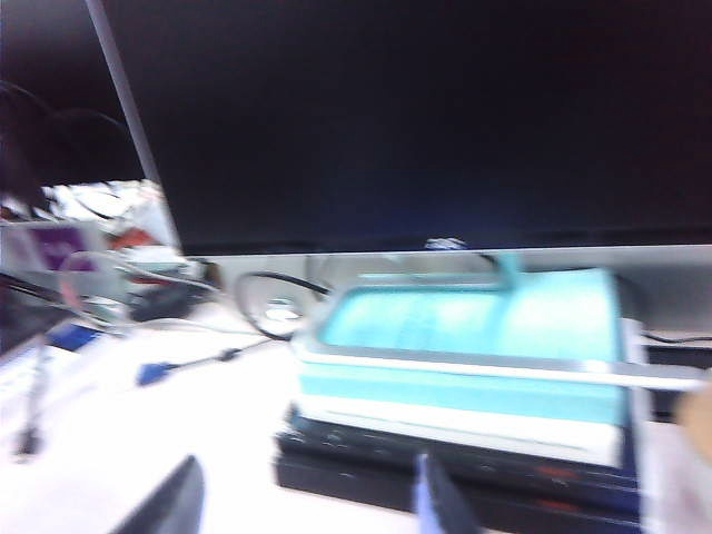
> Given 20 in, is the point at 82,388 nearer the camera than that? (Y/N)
N
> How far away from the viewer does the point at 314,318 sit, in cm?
Approximately 50.1 cm
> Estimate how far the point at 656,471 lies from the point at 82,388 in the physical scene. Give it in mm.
Approximately 628 mm
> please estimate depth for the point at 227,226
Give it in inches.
Approximately 17.8 in
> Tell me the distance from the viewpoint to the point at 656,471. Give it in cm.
Approximately 39.3 cm
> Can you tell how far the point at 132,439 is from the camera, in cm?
Approximately 53.4 cm
